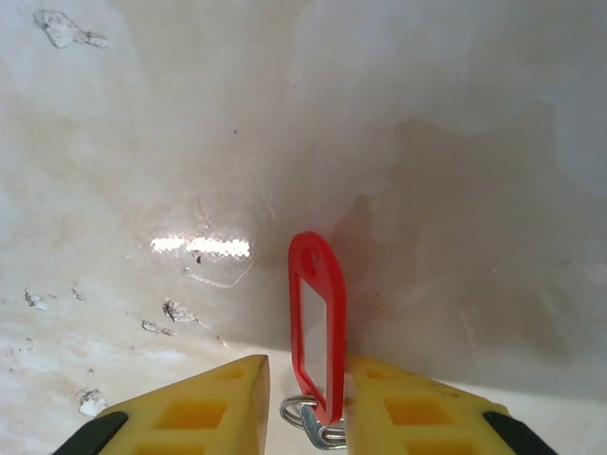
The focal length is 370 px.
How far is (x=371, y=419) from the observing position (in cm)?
6.2

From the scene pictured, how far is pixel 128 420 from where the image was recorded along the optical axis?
6.3 cm

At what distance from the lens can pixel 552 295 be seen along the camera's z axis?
3.22 inches

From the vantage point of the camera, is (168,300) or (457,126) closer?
(457,126)

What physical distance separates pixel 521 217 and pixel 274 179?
53 mm

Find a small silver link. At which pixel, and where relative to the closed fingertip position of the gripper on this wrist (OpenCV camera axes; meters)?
(305, 417), offset (0.000, 0.018, 0.013)

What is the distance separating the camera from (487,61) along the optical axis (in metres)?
0.067

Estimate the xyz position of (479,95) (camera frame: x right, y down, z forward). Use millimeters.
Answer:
(33, -26, 70)

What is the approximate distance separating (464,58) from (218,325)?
8.5cm

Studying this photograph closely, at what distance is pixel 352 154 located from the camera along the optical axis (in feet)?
0.256

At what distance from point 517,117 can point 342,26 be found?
3.7cm

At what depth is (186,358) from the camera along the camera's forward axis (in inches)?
4.31

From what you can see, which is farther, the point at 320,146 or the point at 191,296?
the point at 191,296

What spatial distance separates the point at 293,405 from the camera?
0.108 metres

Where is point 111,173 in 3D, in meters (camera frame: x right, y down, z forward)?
(-0.047, -0.014, 0.091)

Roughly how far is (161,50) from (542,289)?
0.317ft

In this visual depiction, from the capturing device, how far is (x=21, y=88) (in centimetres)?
8.6

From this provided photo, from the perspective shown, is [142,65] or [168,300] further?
[168,300]
